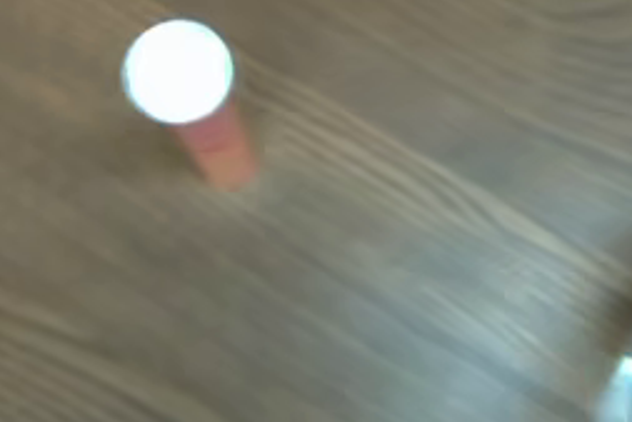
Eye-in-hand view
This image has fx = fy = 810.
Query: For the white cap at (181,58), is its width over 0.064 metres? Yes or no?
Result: no
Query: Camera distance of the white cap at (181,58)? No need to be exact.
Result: about 27 centimetres
